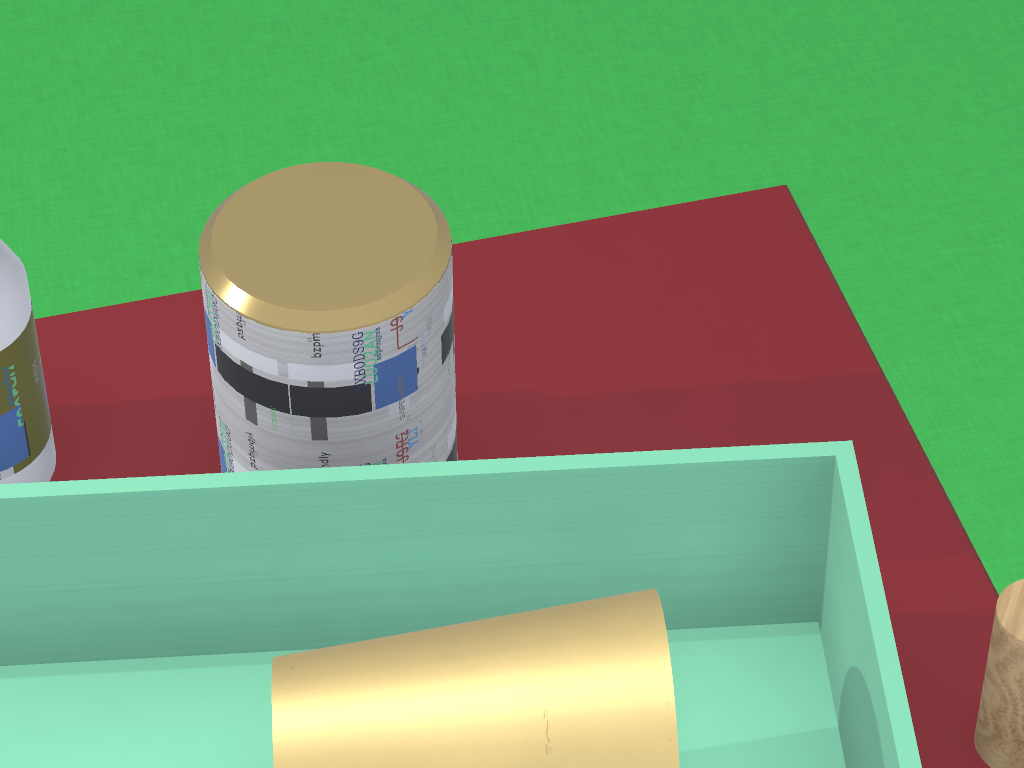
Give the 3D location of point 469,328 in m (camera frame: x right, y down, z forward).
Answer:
(-0.014, -0.019, 0.976)

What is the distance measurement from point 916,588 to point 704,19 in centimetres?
177.8

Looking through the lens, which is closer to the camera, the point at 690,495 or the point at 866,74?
the point at 690,495

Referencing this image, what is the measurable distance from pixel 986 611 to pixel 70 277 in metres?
1.585

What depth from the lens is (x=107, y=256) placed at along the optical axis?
7.860ft

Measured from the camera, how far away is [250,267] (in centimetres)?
83.4

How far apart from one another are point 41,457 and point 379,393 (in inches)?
5.26

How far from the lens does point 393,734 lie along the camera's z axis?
752 millimetres

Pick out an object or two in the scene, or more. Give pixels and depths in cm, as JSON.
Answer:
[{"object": "can", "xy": [330, 321], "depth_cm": 82.0}]

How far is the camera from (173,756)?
2.761 ft

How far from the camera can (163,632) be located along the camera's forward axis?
86.1 centimetres

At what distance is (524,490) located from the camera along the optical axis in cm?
82.9

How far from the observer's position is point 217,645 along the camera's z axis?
0.866 m

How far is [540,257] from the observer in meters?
1.002

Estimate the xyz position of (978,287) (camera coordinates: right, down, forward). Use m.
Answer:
(0.381, -0.079, 2.364)

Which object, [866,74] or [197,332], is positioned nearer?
[197,332]

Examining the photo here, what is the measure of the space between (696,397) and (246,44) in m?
1.704
